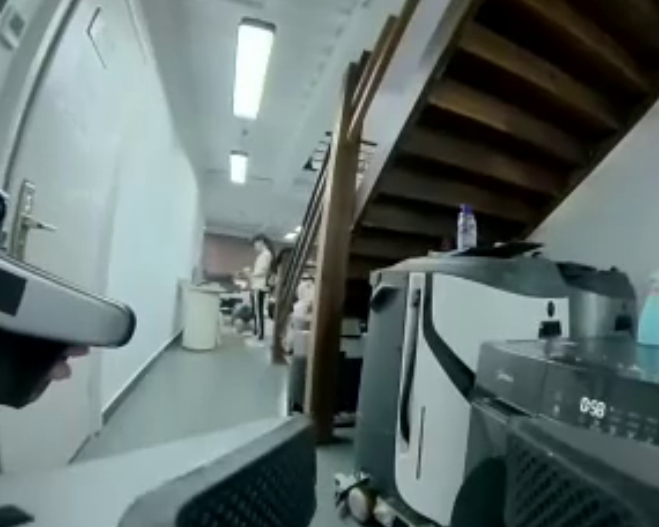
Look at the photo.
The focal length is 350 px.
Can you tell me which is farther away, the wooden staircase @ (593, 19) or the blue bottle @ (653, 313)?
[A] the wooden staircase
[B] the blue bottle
[A] the wooden staircase
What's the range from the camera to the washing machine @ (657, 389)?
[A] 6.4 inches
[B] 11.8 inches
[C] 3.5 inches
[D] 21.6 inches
[B] 11.8 inches
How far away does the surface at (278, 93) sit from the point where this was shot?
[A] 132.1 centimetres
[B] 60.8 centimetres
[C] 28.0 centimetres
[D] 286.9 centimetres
[D] 286.9 centimetres
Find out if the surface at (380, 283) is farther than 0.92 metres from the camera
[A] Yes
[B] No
[A] Yes
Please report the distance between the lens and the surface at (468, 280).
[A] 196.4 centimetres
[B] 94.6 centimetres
[B] 94.6 centimetres
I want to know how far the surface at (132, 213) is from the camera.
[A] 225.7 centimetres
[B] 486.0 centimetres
[A] 225.7 centimetres
